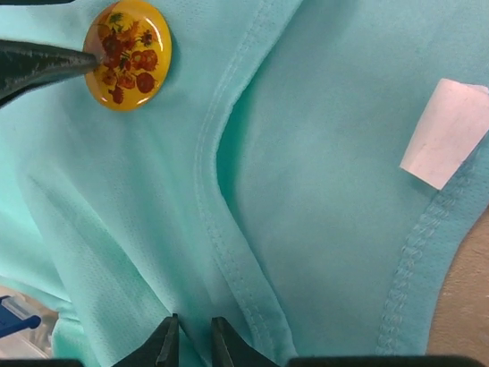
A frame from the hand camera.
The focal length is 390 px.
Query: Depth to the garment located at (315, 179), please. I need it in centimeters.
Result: approx. 12.8 cm
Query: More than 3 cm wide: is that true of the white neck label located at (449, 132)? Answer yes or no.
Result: no
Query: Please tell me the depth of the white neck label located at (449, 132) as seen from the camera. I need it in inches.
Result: approx. 4.2 in
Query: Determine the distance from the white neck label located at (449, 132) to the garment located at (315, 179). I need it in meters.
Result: approx. 0.039 m
